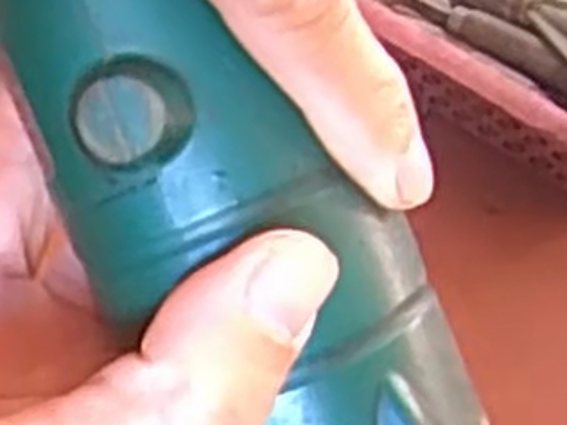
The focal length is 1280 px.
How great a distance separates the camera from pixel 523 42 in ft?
2.190

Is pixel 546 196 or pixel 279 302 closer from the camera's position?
pixel 279 302

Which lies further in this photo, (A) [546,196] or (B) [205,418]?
(A) [546,196]

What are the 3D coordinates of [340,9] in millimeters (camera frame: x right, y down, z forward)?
(8, -29, 181)

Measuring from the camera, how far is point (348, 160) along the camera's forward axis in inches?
7.59

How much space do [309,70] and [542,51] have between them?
503 millimetres

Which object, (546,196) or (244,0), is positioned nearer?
(244,0)

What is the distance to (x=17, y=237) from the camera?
0.784 ft

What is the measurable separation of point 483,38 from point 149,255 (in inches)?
20.34

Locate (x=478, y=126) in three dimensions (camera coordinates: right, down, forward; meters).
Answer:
(0.109, -0.048, 0.711)

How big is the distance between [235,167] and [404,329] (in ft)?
0.120

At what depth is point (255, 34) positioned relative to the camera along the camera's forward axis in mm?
178

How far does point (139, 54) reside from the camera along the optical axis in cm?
18.5

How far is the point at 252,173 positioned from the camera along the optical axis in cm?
19.0

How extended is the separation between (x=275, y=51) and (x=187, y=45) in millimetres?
13

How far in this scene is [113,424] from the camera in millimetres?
176

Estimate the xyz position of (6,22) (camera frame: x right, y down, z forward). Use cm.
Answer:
(-4.2, -2.9, 19.4)

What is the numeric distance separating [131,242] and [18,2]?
40 mm

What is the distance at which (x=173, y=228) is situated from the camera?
190mm

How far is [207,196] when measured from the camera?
0.190 meters

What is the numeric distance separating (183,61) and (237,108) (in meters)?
0.011
